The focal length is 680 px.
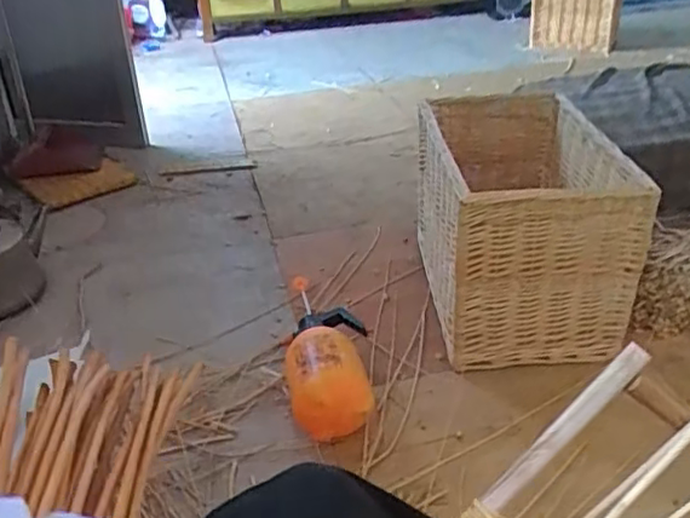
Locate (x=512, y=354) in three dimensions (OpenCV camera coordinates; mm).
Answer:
(324, 184, 1321)

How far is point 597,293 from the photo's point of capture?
1.265 m

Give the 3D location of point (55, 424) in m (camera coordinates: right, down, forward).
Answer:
(-0.254, 0.145, 0.600)

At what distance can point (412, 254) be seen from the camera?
1864 millimetres

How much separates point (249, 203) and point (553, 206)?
1.195 metres

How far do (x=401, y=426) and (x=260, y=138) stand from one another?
5.845 feet

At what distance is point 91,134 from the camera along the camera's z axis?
2231 mm

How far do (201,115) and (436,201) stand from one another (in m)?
1.401

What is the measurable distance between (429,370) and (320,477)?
85.8 cm

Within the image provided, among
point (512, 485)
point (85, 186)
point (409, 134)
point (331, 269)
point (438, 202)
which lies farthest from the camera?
point (409, 134)

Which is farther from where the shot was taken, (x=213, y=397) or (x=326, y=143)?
(x=326, y=143)

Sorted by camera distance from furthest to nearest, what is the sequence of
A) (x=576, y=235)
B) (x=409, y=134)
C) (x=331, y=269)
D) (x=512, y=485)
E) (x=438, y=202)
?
(x=409, y=134) → (x=331, y=269) → (x=438, y=202) → (x=576, y=235) → (x=512, y=485)

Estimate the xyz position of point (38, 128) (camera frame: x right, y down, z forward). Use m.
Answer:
(-0.980, -0.415, 2.182)

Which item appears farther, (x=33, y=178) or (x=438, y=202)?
(x=33, y=178)

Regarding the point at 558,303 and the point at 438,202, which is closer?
the point at 558,303

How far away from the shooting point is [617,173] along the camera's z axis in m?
1.328

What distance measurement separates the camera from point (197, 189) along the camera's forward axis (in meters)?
2.160

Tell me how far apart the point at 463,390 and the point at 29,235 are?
103.3cm

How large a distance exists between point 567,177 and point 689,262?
0.425m

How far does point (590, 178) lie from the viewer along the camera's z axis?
1.425 meters

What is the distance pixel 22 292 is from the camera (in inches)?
57.94

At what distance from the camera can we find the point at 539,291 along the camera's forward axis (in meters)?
1.253

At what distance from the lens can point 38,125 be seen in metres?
2.187
